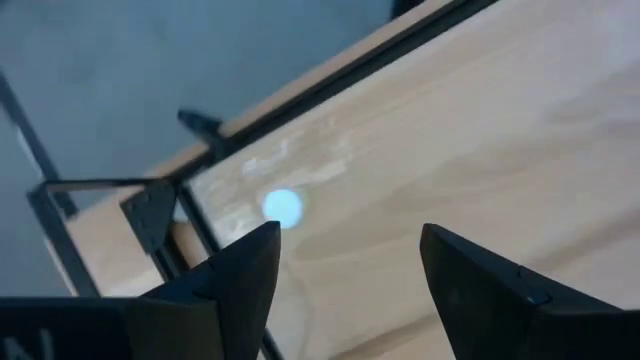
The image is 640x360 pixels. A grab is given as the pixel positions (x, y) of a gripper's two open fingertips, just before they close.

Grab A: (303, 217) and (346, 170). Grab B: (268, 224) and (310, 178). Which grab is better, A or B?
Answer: B

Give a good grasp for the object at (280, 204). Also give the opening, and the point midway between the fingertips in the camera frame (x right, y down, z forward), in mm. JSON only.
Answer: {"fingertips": [[277, 224], [306, 180]], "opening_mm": 43, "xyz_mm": [-25, 16, 259]}

